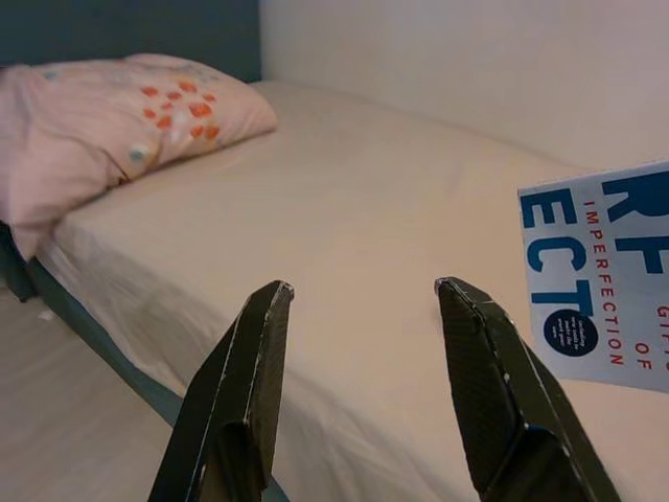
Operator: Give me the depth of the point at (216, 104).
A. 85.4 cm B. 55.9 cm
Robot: A. 85.4 cm
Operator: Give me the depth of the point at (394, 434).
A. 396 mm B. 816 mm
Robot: A. 396 mm
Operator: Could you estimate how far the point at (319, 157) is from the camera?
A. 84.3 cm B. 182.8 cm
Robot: A. 84.3 cm
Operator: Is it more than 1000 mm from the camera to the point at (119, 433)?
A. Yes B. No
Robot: B. No
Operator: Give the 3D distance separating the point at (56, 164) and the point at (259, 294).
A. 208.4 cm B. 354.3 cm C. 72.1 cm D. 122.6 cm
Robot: C. 72.1 cm
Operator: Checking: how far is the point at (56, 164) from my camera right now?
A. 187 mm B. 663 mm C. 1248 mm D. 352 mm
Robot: B. 663 mm
